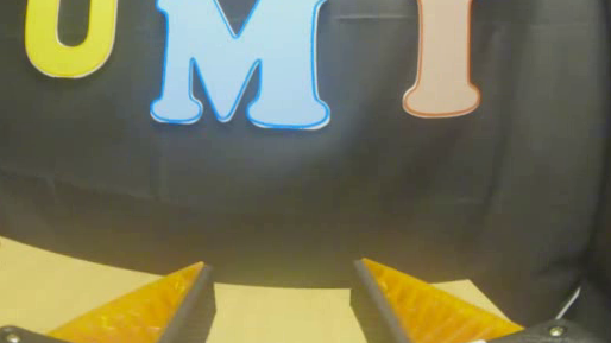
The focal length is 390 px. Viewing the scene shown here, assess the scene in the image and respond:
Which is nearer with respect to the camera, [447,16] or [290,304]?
[447,16]

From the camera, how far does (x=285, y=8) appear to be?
66.1 cm

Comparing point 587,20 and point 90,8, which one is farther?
point 90,8

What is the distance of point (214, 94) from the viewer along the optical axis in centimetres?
71.0

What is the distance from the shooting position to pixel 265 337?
582 mm

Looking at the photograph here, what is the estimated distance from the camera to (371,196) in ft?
2.336

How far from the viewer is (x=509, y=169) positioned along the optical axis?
0.673 meters

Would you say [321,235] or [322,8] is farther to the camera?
[321,235]

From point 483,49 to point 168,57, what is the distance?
63.7 centimetres

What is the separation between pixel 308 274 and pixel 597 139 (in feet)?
2.239

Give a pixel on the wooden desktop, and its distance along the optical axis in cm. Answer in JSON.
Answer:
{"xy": [308, 338], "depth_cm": 58.8}

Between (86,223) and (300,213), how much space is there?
50.4 cm

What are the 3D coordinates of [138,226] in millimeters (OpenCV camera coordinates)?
(-360, 149, 780)

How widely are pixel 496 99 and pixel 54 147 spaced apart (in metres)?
0.972

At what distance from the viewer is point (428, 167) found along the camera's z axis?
69.3 centimetres

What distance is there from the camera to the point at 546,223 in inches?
26.60

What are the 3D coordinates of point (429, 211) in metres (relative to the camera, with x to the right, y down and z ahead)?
(0.238, 0.095, 0.713)

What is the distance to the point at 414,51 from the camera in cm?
65.7
